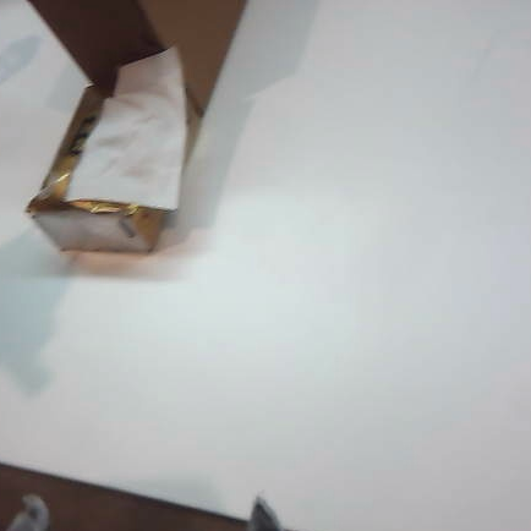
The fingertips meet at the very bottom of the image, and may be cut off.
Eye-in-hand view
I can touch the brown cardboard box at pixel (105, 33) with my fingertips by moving 7.7 cm left, 2.5 cm up and 41.6 cm forward.
